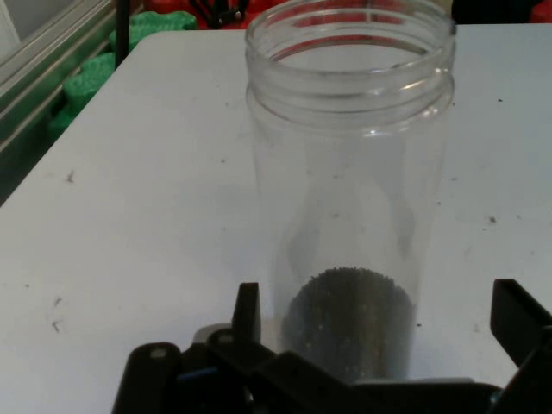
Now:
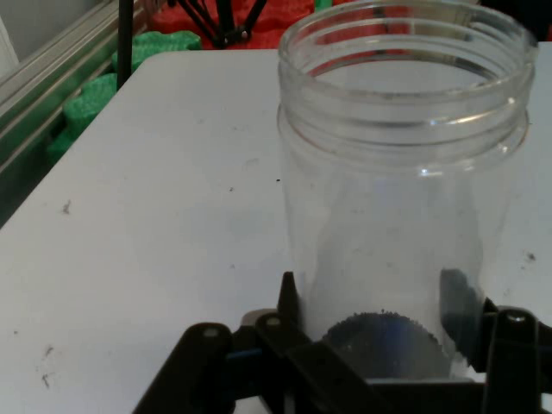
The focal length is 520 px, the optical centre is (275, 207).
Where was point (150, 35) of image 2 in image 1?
[147, 15]
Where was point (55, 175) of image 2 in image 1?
[58, 148]
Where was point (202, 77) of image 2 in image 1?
[196, 56]
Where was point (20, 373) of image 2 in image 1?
[32, 320]
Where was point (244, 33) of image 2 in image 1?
[238, 13]
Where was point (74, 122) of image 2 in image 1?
[74, 100]
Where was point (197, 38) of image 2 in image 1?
[193, 18]
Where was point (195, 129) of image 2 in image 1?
[189, 106]
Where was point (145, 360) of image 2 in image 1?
[144, 309]
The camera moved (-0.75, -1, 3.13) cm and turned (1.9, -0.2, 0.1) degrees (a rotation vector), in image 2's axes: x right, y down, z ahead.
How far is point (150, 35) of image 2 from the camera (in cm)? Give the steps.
Match in image 1: (147, 15)
Lens distortion: small
Corrected for the turn = (147, 15) rotated by (-1.9, 0.2, -0.1) degrees = (150, 35)
Shift in x = 150 − 150 = 0 px, too small to triangulate
Estimated depth ≈ 80.9 cm
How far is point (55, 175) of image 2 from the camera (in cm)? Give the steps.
Match in image 1: (58, 148)
Lens distortion: small
Corrected for the turn = (58, 148) rotated by (-1.9, 0.2, -0.1) degrees = (61, 166)
Shift in y = 166 − 175 = -9 px, too small to triangulate
Estimated depth ≈ 42.9 cm
